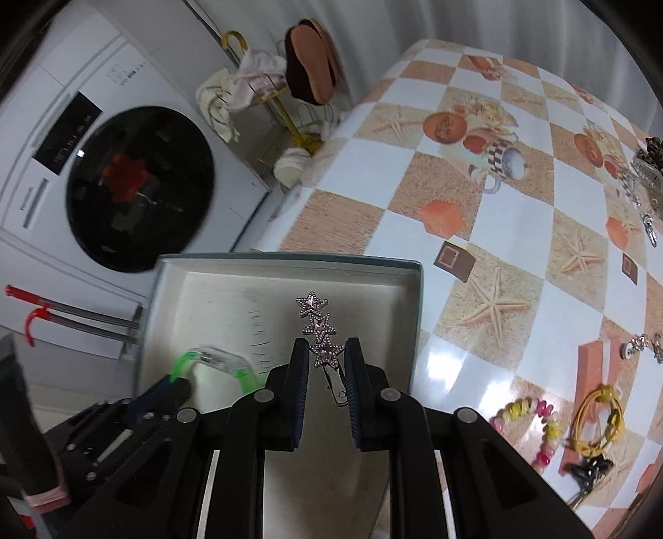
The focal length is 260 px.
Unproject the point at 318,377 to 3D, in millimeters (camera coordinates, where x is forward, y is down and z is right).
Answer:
(151, 58, -4)

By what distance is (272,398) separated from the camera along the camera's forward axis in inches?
2.88

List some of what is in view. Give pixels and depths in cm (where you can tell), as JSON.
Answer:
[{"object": "yellow ring", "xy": [597, 419]}, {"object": "checkered table", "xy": [510, 232], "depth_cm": 14.1}]

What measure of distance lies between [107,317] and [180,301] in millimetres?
460

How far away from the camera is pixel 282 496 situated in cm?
12.9

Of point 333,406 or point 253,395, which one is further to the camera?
point 333,406

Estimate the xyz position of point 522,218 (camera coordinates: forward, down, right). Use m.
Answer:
(0.140, -0.047, 0.144)

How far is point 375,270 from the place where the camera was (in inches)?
5.36

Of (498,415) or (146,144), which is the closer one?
(498,415)

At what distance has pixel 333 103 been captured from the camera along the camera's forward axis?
2.426 ft

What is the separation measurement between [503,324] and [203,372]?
217mm

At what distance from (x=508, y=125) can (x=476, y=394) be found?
0.242 m

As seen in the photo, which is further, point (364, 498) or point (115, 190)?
point (115, 190)

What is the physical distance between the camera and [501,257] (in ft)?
0.457

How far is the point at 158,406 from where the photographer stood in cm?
13.1

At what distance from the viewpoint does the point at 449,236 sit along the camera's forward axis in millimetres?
156

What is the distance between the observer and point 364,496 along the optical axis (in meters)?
0.116

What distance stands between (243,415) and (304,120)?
3.534 feet
